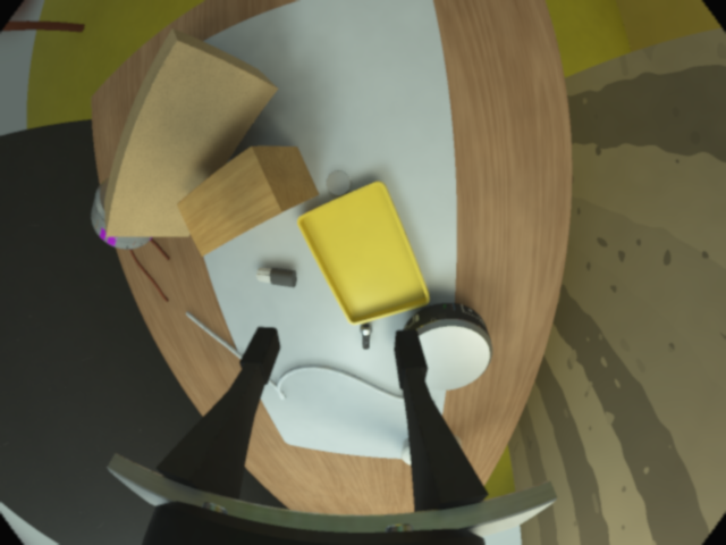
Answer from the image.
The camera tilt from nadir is 26 deg.
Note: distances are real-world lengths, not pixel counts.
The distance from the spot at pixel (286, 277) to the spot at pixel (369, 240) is 83 mm.
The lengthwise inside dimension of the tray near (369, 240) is 105 mm.
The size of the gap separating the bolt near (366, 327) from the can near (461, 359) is 28 mm.
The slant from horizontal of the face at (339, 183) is 0 deg.
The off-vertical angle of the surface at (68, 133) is 0 deg.
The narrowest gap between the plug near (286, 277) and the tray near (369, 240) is 28 mm.
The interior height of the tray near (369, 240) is 9 mm.
